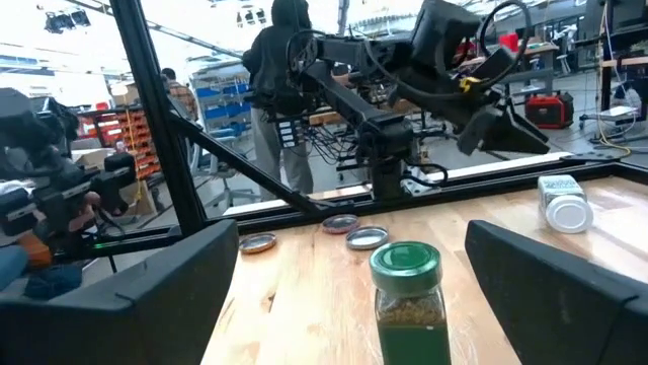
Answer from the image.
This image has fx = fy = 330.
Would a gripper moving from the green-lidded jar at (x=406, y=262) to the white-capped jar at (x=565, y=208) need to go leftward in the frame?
No.
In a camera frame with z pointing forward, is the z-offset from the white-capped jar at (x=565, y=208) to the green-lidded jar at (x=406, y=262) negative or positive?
Negative.
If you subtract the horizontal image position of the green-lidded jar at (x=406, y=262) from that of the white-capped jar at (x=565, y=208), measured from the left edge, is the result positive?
Yes.
